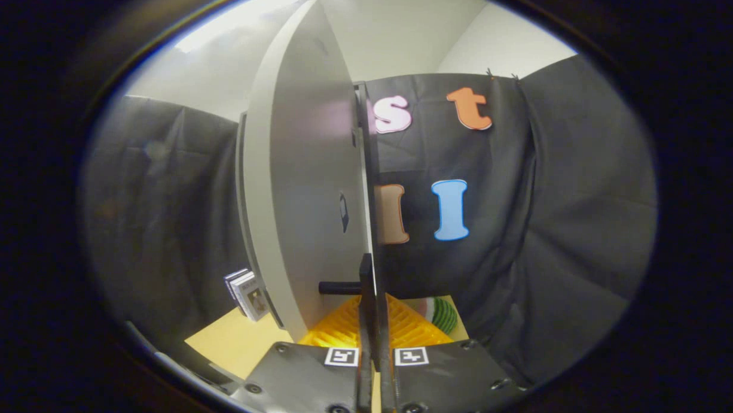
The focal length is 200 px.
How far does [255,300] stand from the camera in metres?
0.691

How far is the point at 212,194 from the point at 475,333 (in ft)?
6.070

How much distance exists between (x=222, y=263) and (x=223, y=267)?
3.4 centimetres

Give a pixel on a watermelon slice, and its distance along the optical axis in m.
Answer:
(443, 314), 0.578 m

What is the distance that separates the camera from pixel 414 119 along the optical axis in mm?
792

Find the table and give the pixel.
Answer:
[229, 344]

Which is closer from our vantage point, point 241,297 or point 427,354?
point 427,354

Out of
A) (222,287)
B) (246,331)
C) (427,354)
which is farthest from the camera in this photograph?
(222,287)

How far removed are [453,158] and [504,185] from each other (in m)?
0.262

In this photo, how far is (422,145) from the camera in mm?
797

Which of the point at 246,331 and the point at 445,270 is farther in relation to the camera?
the point at 445,270

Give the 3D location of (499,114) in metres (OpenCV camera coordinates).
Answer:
(0.582, -0.491, 0.633)

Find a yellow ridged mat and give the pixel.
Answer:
(408,329)

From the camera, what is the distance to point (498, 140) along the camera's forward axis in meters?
0.669

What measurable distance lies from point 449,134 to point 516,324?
1.152 metres

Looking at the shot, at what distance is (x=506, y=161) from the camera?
664 millimetres

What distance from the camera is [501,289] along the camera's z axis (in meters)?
0.739

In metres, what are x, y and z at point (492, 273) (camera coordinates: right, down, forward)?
(0.608, 0.368, 0.755)

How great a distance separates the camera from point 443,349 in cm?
5.6

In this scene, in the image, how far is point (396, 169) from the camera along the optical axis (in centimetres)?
85.1
